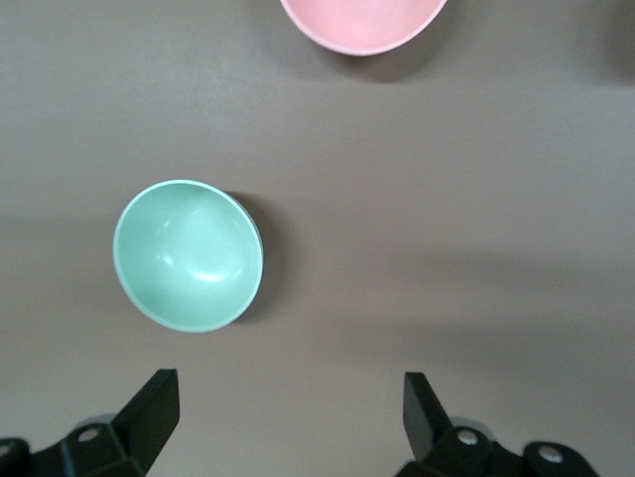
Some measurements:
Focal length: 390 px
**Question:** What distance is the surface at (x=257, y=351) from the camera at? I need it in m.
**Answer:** 0.40 meters.

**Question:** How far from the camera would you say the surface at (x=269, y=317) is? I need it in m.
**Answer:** 0.39 meters.

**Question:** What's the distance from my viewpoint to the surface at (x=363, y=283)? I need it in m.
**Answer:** 0.37 meters.

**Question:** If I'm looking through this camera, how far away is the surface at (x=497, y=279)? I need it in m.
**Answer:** 0.36 meters.

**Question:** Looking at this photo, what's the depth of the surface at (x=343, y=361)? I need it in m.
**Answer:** 0.39 meters.

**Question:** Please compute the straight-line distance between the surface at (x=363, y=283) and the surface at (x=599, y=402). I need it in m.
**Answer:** 0.25 meters.

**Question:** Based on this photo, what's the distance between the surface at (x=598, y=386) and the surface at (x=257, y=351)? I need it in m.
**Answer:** 0.33 meters.

